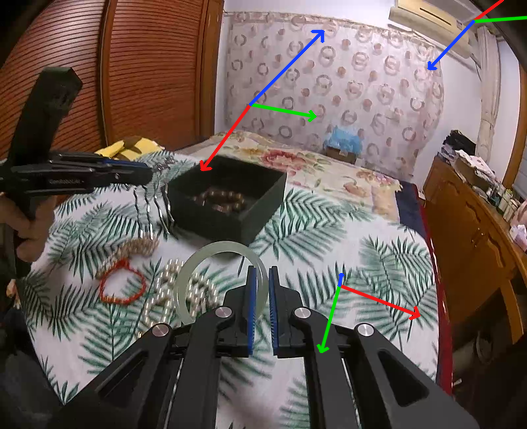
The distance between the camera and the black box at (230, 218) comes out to 8.1 in.
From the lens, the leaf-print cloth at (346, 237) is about 10.8 in away.
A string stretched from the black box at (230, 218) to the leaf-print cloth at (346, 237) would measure 6.7 in.
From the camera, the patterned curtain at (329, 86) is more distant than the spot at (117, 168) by 56.0 in.
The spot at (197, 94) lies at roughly 45.1 in from the camera.
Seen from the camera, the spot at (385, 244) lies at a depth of 10.6 in.
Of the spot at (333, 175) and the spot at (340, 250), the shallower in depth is the spot at (340, 250).
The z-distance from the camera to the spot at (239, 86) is 73.9 in.
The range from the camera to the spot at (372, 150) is 67.9 in.
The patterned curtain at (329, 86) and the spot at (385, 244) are 76.1 in apart.
